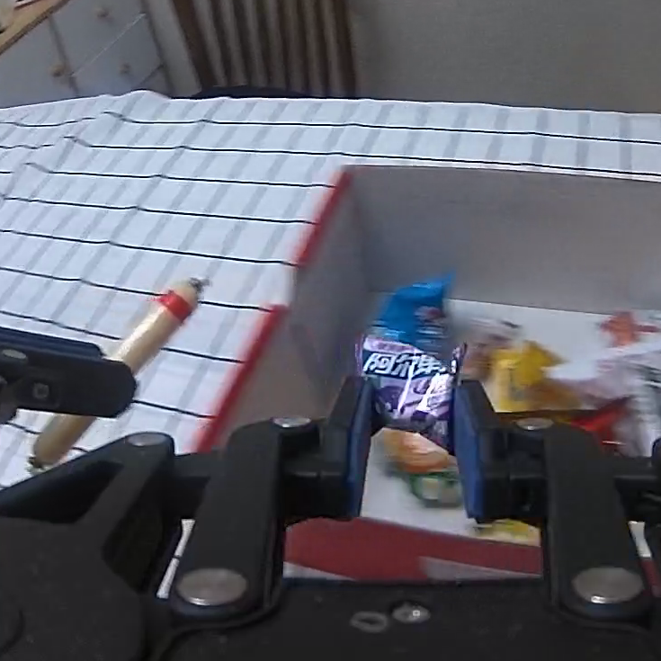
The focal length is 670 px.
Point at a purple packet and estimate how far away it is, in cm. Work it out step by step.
Pixel: (415, 386)
Edges: (399, 429), (414, 348)
Size in the image = √((414 - 399)² + (429 - 348)²) = 82 px
Real size ≈ 2.0 cm
Distance = focal length × real size / size in the image = 670 × 2.0 / 82 = 16.3 cm
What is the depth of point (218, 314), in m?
0.479
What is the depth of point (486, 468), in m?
0.097
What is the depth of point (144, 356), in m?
0.211
